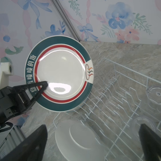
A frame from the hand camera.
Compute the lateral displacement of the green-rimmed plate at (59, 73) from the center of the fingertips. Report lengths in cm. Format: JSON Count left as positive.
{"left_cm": 9.7}
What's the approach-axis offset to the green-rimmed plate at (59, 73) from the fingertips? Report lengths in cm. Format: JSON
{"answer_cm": 20.2}
